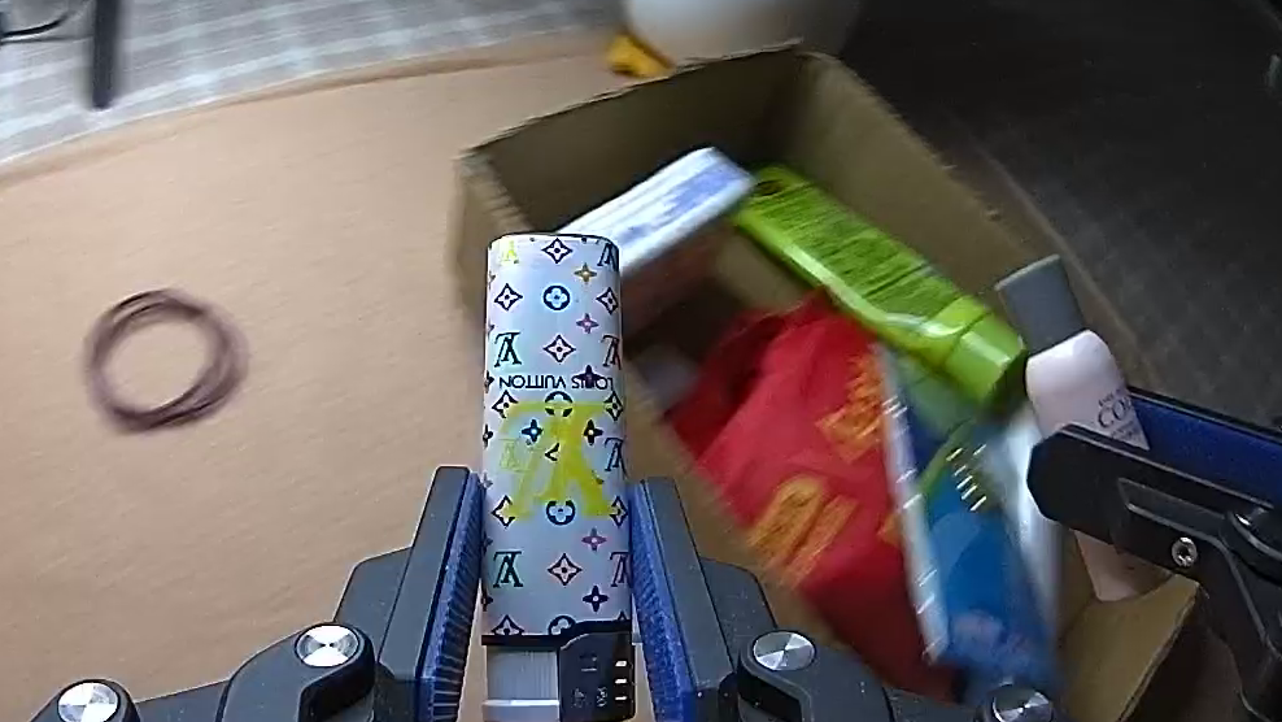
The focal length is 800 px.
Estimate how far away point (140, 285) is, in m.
0.265
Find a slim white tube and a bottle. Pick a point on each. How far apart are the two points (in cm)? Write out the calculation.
Slim white tube: pixel (553, 292), depth ≈ 13.2 cm
Bottle: pixel (1072, 374), depth ≈ 12.9 cm
Difference across the image ≈ 10.1 cm
Depth difference = 13.2 − 12.9 = 0.3 cm
Straight-line distance = √(difference across the image² + depth difference²) = √(10.1² + 0.3²) = 10.1 cm
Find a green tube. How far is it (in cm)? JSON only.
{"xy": [827, 246], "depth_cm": 29.3}
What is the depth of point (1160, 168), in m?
0.464
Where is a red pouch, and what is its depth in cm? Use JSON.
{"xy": [777, 421], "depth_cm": 23.1}
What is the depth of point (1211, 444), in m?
0.122
